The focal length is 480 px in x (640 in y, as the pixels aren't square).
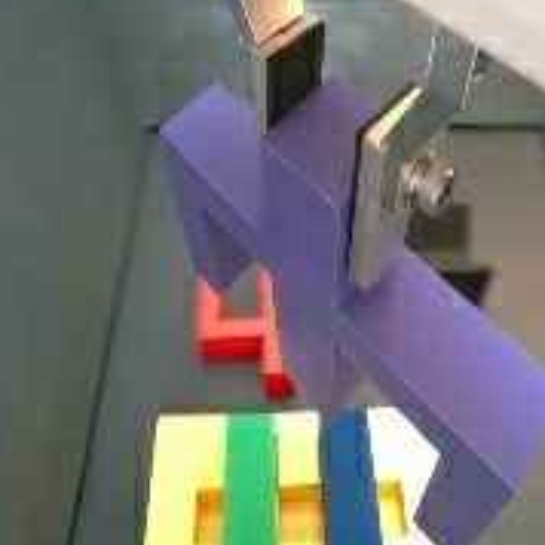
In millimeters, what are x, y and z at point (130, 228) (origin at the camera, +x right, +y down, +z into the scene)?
(-166, -38, 573)

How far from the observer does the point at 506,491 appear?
0.416 ft

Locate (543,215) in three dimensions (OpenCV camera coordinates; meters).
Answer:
(0.330, -0.052, 0.568)

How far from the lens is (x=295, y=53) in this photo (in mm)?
141

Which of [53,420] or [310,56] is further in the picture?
[53,420]

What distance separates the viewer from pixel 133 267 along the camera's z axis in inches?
21.60

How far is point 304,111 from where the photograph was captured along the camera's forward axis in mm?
148

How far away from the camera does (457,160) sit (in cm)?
62.0

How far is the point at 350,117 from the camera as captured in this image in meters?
0.15

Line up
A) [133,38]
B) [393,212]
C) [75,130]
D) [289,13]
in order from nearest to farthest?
[393,212]
[289,13]
[75,130]
[133,38]

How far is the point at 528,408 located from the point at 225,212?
117 millimetres

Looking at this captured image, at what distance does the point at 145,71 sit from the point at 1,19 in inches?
6.74

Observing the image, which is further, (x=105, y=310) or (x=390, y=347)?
(x=105, y=310)

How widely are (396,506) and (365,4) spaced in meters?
0.49

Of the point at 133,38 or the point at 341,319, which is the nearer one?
the point at 341,319

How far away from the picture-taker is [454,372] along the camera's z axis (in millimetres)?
142

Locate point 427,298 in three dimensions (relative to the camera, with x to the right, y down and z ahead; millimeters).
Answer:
(51, 6, 154)

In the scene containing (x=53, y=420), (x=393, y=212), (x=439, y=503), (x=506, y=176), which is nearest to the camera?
(x=393, y=212)

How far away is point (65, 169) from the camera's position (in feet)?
1.73

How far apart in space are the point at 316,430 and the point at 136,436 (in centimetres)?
17.5

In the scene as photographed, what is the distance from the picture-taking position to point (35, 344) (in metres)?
0.43

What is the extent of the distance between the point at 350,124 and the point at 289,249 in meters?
0.04

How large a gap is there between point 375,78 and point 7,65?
43.5 cm
